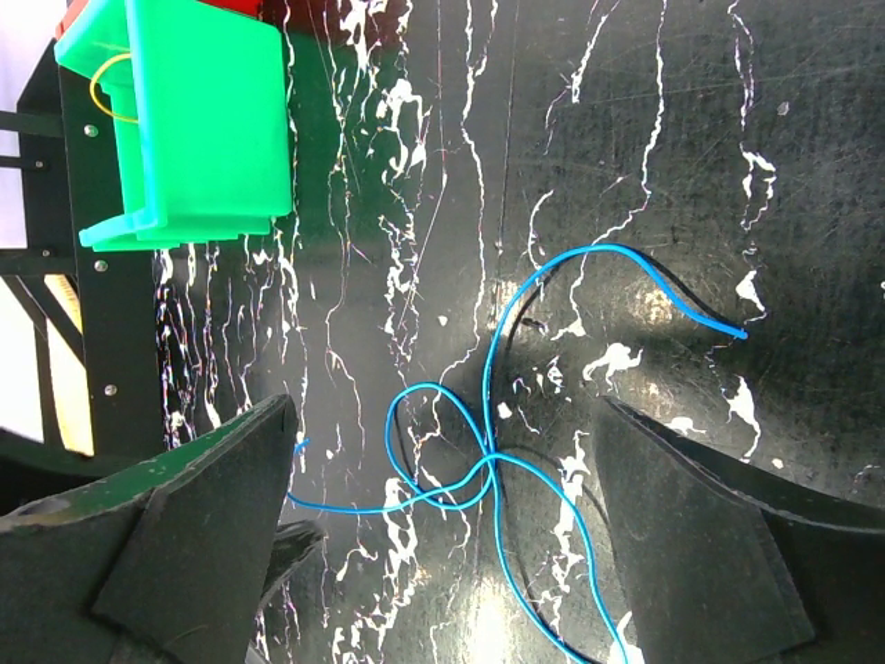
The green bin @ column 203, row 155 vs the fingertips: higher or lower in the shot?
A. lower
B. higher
B
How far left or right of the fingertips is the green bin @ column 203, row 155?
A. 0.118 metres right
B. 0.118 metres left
B
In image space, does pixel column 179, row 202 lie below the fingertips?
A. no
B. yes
A
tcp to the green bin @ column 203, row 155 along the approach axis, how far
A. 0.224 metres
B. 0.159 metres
B
